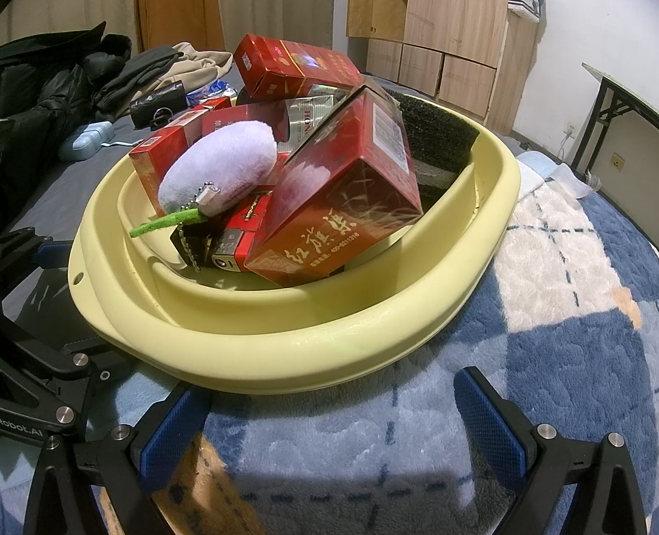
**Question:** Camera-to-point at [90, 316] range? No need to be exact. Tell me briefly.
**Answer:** I'd estimate 89 mm.

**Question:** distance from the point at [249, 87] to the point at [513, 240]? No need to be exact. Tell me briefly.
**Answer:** 170 mm

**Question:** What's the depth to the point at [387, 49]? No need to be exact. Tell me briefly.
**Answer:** Around 1499 mm.

